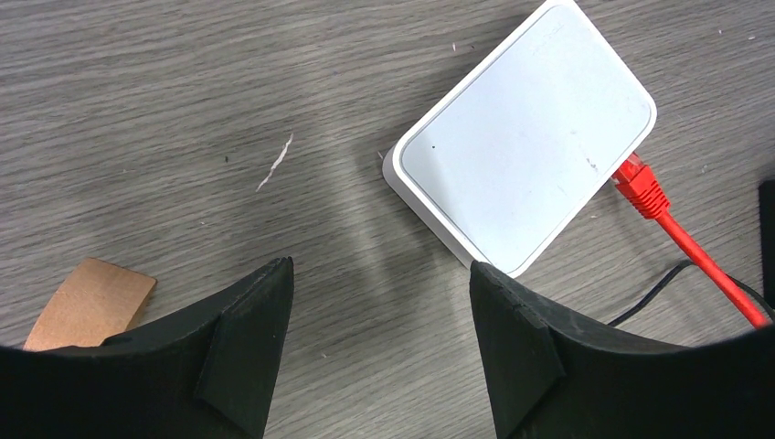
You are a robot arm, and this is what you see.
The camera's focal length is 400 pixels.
Question: Where's the plug relative to the claw, left or right?
Answer: right

Question: Should you shift left or right to be lined up with the switch?
Answer: right

Question: What is the remaining forward travel for the fingers to reach the plug (centimeters)?
Answer: about 3.4 centimetres

Question: In this picture, how far from the camera is the switch (centimeters)?
Answer: about 15.0 centimetres

